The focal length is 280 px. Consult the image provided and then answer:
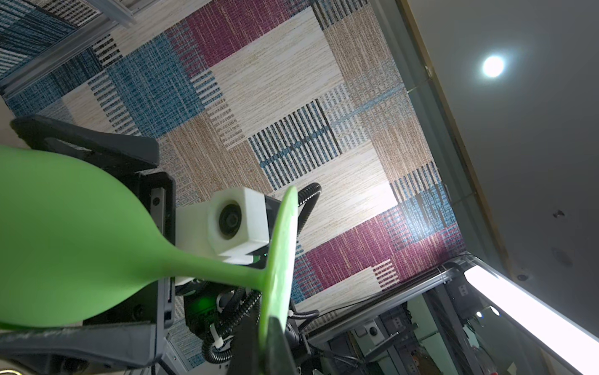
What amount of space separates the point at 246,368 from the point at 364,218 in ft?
2.67

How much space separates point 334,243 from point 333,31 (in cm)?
55.1

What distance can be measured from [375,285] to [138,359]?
2.815 feet

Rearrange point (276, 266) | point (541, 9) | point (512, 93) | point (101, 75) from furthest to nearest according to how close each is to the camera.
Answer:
point (512, 93) → point (541, 9) → point (101, 75) → point (276, 266)

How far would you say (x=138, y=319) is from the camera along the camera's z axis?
0.538ft

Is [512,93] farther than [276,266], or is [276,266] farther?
[512,93]

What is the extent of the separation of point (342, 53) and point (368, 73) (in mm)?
87

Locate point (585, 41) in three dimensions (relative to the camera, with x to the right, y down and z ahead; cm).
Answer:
(142.6, -69.8, 160.1)

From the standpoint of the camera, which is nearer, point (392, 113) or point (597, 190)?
point (392, 113)

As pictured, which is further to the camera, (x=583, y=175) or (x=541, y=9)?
(x=583, y=175)

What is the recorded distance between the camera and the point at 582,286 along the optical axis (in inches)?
90.78

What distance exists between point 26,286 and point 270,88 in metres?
0.71

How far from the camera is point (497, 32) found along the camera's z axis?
1.98 meters

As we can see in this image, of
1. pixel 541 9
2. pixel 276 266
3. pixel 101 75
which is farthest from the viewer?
pixel 541 9

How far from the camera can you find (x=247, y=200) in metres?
0.17

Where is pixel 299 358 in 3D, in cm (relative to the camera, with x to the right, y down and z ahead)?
(-0.6, 31.3, 58.2)

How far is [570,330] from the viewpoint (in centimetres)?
64.6

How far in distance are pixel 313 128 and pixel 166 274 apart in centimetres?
69.8

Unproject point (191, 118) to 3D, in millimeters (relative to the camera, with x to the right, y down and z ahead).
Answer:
(-302, -179, 740)

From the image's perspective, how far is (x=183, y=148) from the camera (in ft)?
2.48

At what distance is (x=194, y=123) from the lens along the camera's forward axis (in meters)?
0.74

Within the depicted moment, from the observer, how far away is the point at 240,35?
709 mm

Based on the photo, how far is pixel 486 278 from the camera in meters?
0.82
